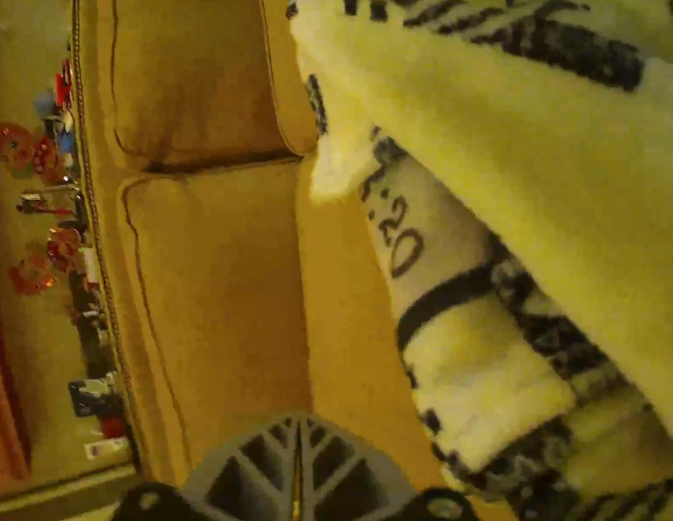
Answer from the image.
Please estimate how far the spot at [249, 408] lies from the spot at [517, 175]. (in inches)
Around 24.9 in, point to point.
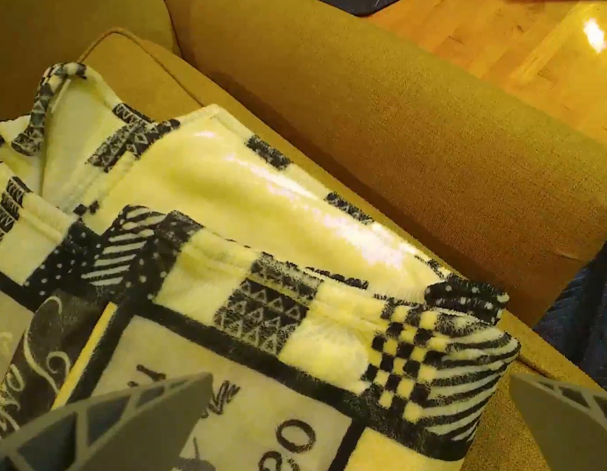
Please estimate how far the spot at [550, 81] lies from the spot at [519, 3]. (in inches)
Around 12.2 in, point to point.
